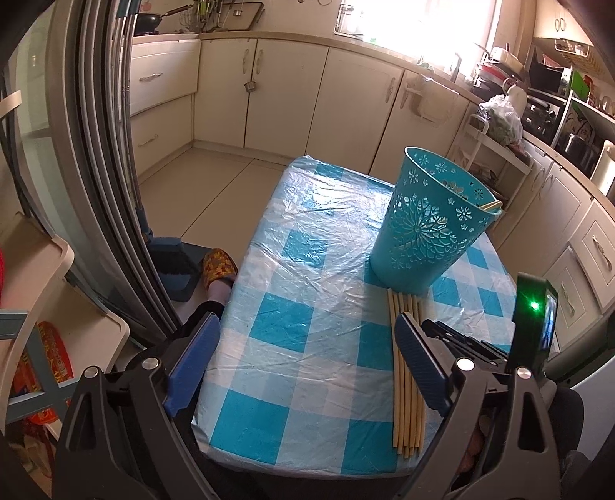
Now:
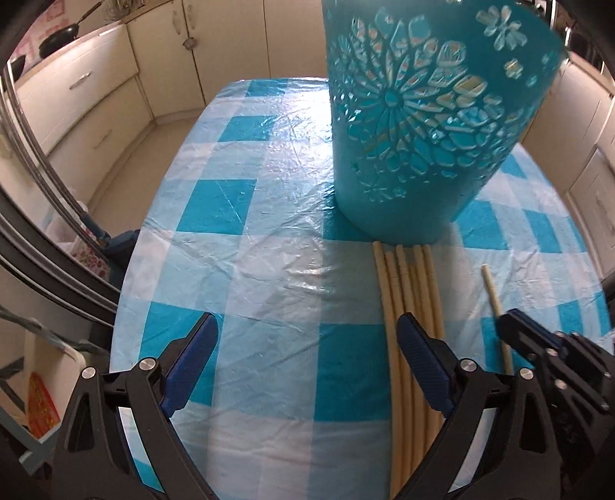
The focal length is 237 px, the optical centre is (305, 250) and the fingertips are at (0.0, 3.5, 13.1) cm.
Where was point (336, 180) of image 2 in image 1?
[373, 254]
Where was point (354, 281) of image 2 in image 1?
[377, 305]
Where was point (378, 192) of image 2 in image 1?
[398, 264]
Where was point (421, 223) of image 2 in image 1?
[414, 283]
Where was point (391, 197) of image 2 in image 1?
[404, 267]
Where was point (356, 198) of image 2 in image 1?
[385, 265]
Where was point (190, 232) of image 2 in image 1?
[290, 259]
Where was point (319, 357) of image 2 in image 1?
[360, 335]
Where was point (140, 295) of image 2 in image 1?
[256, 287]
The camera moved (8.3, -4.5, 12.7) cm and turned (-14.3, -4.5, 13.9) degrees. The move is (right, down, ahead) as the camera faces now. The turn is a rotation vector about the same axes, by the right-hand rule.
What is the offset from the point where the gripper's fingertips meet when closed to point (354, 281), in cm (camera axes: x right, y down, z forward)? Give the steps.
Match in image 1: (377, 305)
Lens distortion: small
Without the rotation = (377, 305) rotated by (14.3, 4.5, -13.9) degrees = (401, 225)
Shift in y = 225 - 281 = -56 px
Pixels from centre = 225 - 250 = -25 px
Depth = (focal length · move down - pixels from centre · move ahead) / shift = (237 · (-4.5) - (-25) · 12.7) / (-56) = (-1066.5 - (-317.5)) / (-56) = -749 / (-56) = 13.4 cm
Right of the camera = (x - centre x) · depth / focal length = (354 - 305) · 13.4 / 237 = 2.8 cm
Down from the camera = (y - centre y) · depth / focal length = (281 - 250) · 13.4 / 237 = 1.8 cm
From the fingertips = (right, down, depth) - fingertips = (2.8, 1.8, 13.4) - (0.0, 3.5, 13.1) = (2.8, -1.7, 0.3) cm
Between the fingers? maybe
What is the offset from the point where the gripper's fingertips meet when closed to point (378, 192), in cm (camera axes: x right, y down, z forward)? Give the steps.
Match in image 1: (398, 264)
Lens distortion: too large to triangulate
Depth by eye ≈ 12.1 cm
Right of the camera ≈ 3.9 cm
Down from the camera ≈ -3.1 cm
From the fingertips = (right, down, depth) - fingertips = (3.9, -3.1, 12.1) - (0.0, 3.5, 13.1) = (3.9, -6.6, -1.0) cm
Between the fingers? no
